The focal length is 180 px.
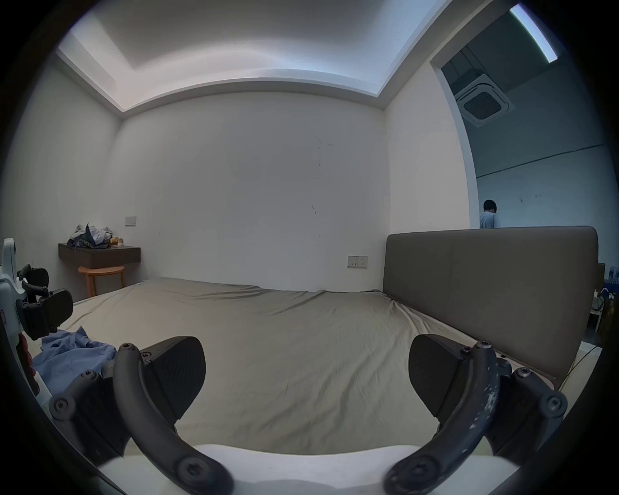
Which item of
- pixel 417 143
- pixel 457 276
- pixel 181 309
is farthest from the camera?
pixel 417 143

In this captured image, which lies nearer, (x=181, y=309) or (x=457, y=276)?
(x=457, y=276)

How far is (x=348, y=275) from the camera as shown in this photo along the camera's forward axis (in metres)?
1.496

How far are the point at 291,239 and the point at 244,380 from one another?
111.7cm

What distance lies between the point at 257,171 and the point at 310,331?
4.114 feet

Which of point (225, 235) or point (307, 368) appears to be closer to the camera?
point (307, 368)

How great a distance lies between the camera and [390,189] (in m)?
1.519

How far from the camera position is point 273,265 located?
1.418 metres

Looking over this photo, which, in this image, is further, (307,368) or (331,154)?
(331,154)

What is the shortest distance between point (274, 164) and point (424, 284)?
1417mm

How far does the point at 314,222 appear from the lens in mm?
1451

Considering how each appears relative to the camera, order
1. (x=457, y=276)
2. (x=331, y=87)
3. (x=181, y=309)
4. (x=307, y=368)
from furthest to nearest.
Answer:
(x=331, y=87), (x=181, y=309), (x=457, y=276), (x=307, y=368)

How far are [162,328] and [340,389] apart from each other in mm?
714

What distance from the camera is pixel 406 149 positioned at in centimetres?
124.0

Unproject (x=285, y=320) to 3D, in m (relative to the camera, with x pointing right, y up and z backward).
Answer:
(-0.118, -0.358, -0.861)

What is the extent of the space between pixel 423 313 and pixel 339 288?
2.346ft

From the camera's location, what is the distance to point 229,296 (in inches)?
43.00

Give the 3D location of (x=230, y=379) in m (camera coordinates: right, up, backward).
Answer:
(-0.220, -0.366, -0.395)

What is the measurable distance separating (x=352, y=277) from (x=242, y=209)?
1.061 metres

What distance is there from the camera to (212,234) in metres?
1.348

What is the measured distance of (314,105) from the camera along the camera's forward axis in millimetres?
1420

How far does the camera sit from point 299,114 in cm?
140.7

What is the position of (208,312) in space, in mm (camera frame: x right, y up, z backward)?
(-515, -330, -807)
